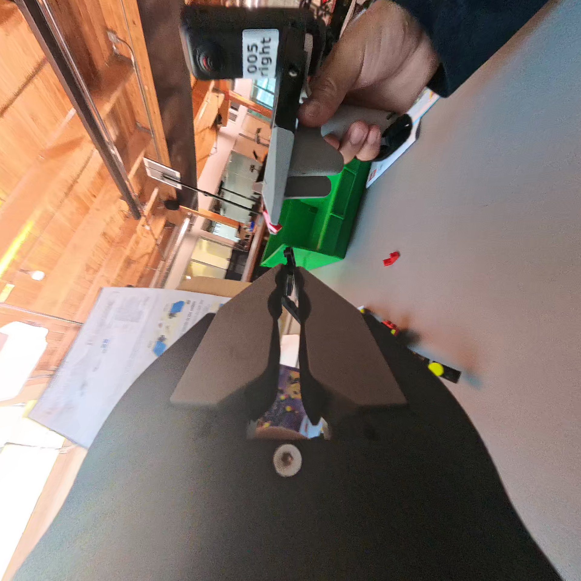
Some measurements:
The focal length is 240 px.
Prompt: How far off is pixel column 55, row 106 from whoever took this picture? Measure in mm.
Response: Approximately 2897 mm.

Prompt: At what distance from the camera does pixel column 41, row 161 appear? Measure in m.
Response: Approximately 2.917 m.

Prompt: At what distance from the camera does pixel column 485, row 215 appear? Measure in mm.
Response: Approximately 176 mm.

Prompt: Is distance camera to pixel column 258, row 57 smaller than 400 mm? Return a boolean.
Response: True

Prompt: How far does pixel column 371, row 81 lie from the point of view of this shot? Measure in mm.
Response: Approximately 191 mm.

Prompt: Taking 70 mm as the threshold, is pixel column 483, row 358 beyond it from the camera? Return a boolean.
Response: True

